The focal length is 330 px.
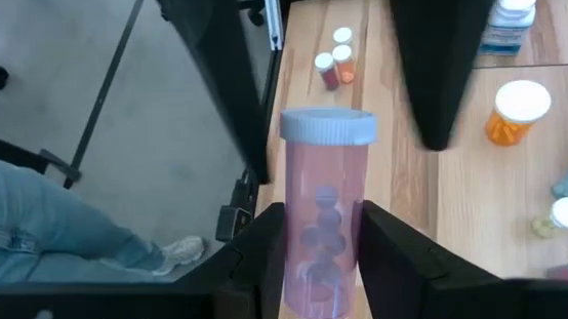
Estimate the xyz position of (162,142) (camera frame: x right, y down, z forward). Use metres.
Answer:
(-0.614, -0.088, 1.683)

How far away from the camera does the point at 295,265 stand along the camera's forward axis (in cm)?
10.1

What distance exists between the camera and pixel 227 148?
1549 mm

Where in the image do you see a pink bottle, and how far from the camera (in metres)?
[323, 216], 0.093 metres

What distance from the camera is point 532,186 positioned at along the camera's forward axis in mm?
343

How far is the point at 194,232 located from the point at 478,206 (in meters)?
1.279

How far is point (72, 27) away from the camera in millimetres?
2309

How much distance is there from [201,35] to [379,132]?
0.426 m

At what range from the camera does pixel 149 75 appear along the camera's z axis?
1889 mm

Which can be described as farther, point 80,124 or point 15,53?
point 15,53

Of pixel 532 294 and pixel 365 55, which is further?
pixel 365 55

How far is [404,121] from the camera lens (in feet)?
1.519

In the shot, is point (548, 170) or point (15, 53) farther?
point (15, 53)

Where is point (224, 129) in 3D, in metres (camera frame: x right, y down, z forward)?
(-0.286, -0.142, 1.592)

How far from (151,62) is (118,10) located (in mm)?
620

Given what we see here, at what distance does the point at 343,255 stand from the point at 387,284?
0.018 meters

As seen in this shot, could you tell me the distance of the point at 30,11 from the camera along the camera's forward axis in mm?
2549

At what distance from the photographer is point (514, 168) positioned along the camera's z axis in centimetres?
35.5
